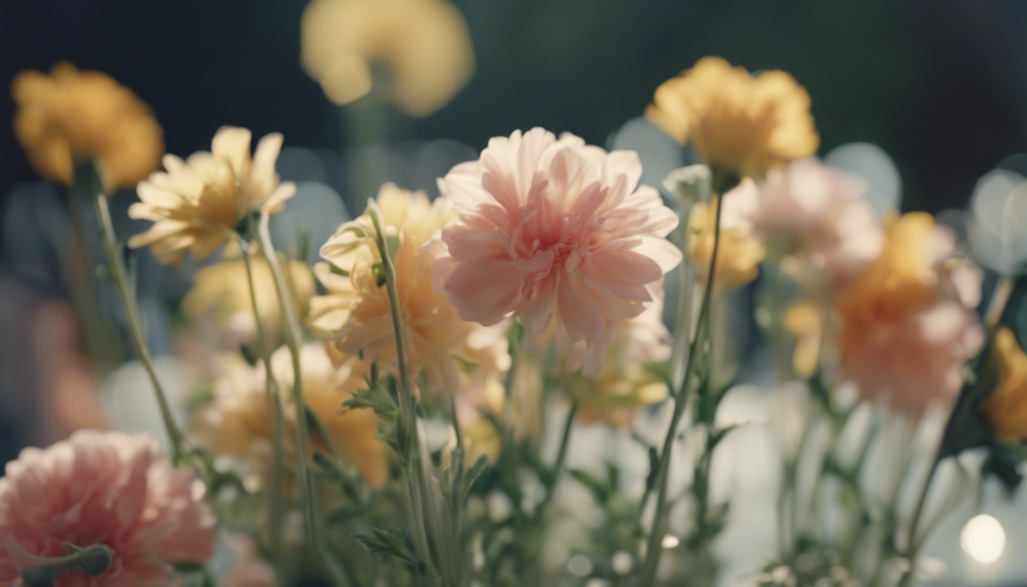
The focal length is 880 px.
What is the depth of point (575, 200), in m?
0.254
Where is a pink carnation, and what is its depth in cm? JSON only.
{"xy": [555, 238], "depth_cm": 25.7}
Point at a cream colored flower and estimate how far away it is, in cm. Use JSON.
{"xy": [412, 291], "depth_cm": 27.0}
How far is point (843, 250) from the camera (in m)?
0.398
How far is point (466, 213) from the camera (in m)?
0.248
